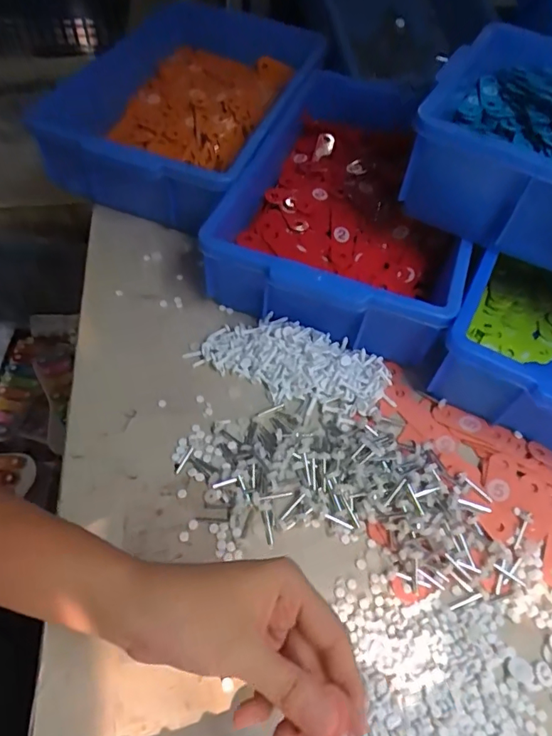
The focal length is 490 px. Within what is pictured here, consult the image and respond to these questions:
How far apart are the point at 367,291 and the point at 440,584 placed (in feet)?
0.791

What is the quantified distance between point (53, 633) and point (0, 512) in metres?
0.100

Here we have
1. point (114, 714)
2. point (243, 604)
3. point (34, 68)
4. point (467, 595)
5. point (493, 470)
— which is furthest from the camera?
point (34, 68)

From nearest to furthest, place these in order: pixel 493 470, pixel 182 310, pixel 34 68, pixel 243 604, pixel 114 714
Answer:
pixel 243 604, pixel 114 714, pixel 493 470, pixel 182 310, pixel 34 68

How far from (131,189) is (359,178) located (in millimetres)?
256

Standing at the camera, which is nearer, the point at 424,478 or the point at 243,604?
the point at 243,604

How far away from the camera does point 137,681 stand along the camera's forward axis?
1.092 ft

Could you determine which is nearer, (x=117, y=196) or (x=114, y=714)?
(x=114, y=714)

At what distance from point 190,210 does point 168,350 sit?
0.186m

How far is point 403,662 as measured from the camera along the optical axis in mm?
348

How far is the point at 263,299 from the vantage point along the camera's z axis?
0.476 m

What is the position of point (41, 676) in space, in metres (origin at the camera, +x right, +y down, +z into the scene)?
(-0.156, 0.205, 0.328)

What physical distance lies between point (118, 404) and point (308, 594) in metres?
0.256

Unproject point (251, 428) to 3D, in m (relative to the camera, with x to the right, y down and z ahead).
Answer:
(-0.022, 0.055, 0.450)

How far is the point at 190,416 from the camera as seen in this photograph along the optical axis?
453 millimetres

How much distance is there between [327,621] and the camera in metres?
0.271

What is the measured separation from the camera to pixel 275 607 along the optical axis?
0.275 metres

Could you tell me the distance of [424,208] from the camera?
0.461m

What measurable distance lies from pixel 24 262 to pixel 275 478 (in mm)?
714

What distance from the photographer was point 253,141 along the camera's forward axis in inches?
20.49

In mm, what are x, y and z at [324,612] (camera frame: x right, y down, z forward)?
(27, 135, 274)

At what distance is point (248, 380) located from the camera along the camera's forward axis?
0.471m

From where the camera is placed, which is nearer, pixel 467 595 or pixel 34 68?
pixel 467 595
